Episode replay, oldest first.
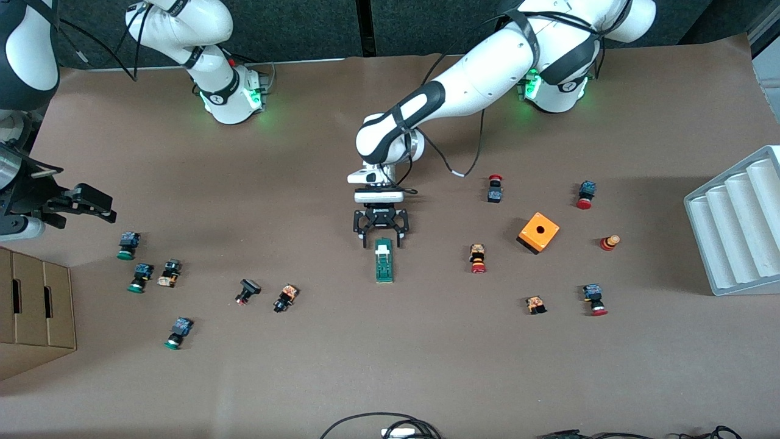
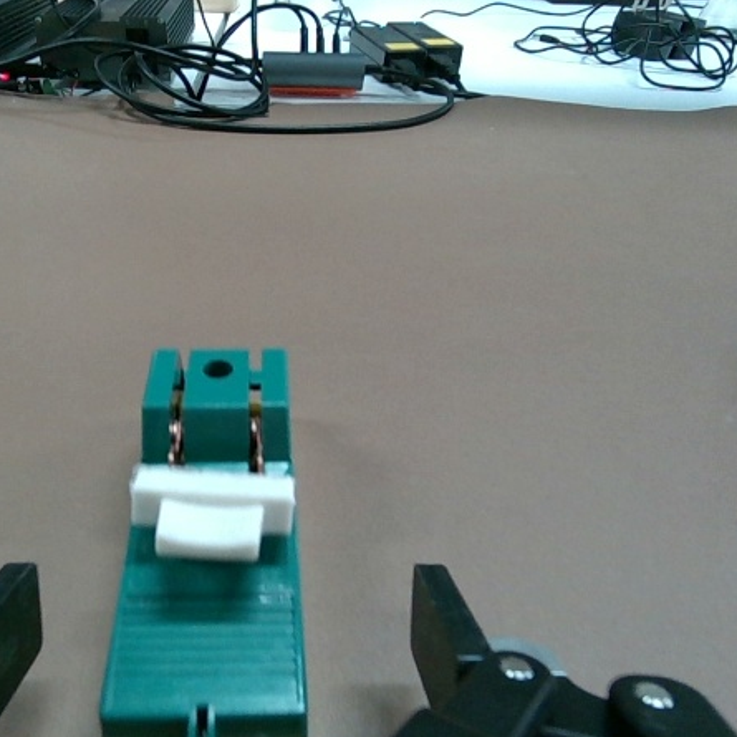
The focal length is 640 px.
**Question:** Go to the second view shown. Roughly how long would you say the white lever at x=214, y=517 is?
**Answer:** 37 mm

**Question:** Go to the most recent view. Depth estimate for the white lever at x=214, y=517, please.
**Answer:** 145 mm

